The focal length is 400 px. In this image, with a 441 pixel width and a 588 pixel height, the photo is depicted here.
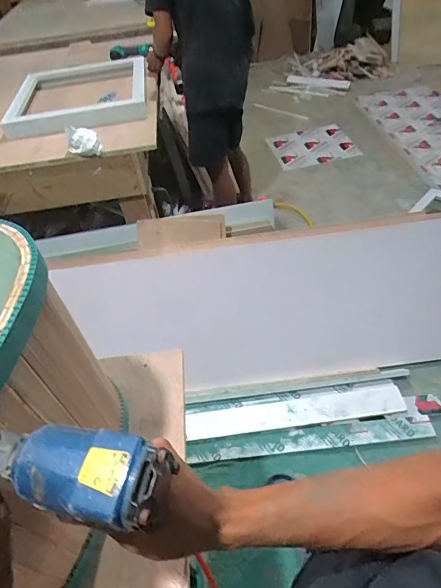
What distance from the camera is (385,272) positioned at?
1658 millimetres

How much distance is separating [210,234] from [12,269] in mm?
1180

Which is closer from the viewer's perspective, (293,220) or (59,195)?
(59,195)

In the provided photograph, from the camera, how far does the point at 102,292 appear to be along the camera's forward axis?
1.645m

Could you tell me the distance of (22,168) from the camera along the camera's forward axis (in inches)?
56.48

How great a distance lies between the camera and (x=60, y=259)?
177.7 centimetres

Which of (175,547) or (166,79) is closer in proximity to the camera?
(175,547)

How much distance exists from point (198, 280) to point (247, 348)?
496 mm

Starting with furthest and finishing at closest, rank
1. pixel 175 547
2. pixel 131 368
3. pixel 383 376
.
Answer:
1. pixel 383 376
2. pixel 131 368
3. pixel 175 547

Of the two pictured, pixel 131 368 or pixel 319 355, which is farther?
pixel 319 355

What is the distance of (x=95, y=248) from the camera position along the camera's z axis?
1704 mm

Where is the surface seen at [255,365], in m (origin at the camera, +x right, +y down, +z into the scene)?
(0.179, 0.366, 2.042)

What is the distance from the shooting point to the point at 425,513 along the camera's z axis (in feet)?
1.117

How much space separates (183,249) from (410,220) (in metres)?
0.836

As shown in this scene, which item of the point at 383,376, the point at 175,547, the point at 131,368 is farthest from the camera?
the point at 383,376

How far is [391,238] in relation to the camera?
1487mm

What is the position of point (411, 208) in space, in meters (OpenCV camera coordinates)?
(1.027, -0.460, 2.133)

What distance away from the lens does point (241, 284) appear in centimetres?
176.2

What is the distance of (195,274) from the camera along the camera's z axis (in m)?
1.687

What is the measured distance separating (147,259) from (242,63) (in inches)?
34.38

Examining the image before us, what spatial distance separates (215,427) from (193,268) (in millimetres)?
635

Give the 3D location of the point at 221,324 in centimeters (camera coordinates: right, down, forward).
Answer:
(0.4, 14.6, 188.8)

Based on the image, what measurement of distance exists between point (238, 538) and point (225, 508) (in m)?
0.024
